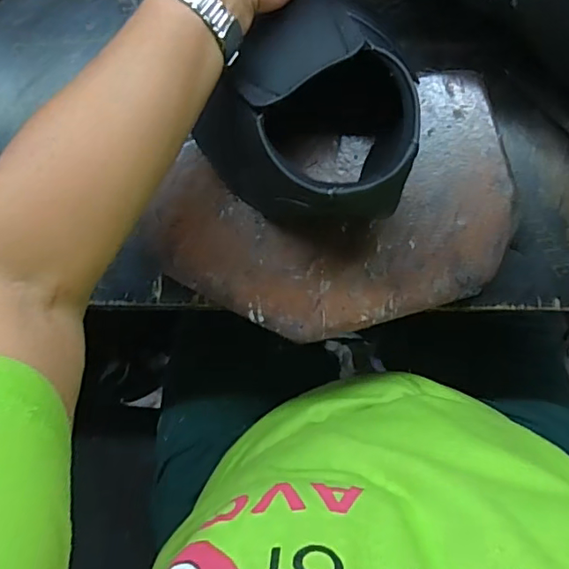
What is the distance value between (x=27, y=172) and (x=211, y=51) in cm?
12.0

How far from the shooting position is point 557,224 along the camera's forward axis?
0.375 m

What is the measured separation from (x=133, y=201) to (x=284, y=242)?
12.1 cm

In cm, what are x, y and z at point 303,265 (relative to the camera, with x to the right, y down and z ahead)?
(1.5, -1.7, 37.4)

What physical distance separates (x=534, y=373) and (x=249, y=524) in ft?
1.248

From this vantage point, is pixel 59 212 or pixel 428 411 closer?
pixel 59 212

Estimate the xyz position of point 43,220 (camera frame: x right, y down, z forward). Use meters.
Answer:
(-0.112, -0.032, 0.251)

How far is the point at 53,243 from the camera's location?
25.5cm

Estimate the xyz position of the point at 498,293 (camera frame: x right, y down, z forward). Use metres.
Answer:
(0.158, 0.004, 0.377)

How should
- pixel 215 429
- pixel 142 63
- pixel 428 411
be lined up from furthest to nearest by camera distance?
pixel 215 429 > pixel 428 411 > pixel 142 63

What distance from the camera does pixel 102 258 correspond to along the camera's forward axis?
0.283 metres

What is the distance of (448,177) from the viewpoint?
36.6 cm

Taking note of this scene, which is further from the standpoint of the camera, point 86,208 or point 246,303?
point 246,303

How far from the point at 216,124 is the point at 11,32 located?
209 mm

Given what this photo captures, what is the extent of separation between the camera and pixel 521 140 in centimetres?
37.7

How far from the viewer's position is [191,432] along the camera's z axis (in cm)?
51.5

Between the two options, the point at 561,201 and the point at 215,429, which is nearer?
the point at 561,201

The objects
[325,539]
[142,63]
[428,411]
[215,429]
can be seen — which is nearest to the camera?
[325,539]

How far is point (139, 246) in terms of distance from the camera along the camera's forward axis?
393 millimetres

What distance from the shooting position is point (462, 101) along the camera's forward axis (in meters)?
0.366

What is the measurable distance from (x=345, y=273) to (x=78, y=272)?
0.177 meters

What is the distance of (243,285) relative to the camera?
37.6 cm
